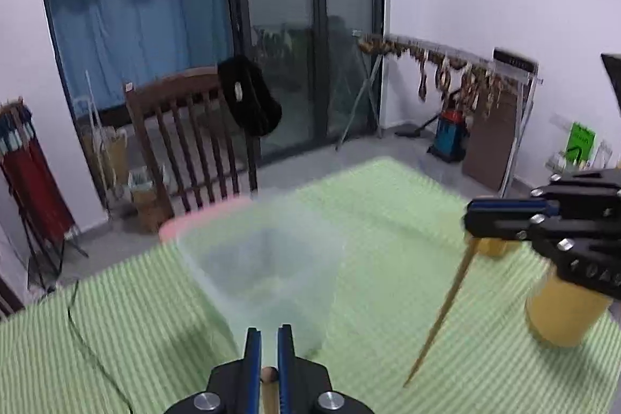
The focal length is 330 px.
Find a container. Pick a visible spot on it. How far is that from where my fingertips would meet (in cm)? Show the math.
Where the fingertips would meet: at (265, 341), depth ≈ 13.1 cm
Container: at (265, 265), depth ≈ 47.1 cm
Ahead = object depth - fingertip depth = 47.1 - 13.1 = 34.0 cm
Right of the fingertips ≈ 0.0 cm
Down from the fingertips ≈ -2.1 cm
Straight-line distance = √(ahead² + right² + down²) = √(34.0² + 0.0² + (-2.1)²) = 34.1 cm
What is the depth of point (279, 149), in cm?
238.2
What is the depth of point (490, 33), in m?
1.553
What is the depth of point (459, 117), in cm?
206.1
